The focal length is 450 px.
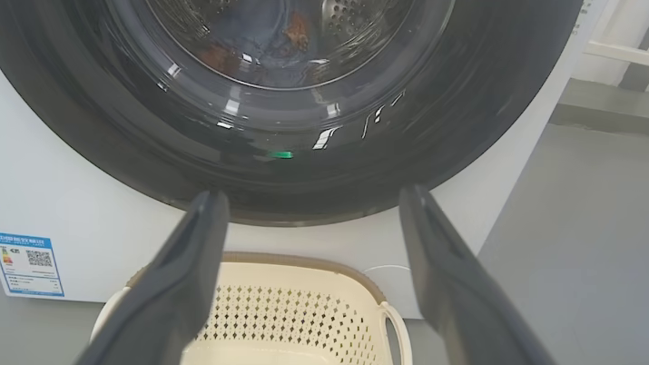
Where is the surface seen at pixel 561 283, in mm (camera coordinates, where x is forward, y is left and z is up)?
(817, -424, -181)

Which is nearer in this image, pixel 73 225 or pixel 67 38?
pixel 67 38

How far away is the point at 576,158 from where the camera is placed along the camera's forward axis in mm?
1229

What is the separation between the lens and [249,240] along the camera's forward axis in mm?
532

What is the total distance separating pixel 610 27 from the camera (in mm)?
1356

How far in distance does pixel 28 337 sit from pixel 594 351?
79.1 centimetres

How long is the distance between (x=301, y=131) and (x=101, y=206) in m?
0.235

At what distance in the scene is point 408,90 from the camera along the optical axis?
411mm

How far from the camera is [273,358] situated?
60.2 cm

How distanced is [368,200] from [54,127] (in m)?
0.298

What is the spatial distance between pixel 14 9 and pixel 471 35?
0.369 metres

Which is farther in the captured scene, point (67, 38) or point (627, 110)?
point (627, 110)

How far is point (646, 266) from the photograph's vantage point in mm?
896

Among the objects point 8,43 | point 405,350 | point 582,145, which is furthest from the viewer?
point 582,145

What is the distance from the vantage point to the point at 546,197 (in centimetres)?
103.7

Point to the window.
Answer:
(271, 34)

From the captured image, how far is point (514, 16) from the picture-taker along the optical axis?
13.89 inches

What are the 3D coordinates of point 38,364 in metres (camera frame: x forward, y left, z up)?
(0.539, 0.334, -0.212)
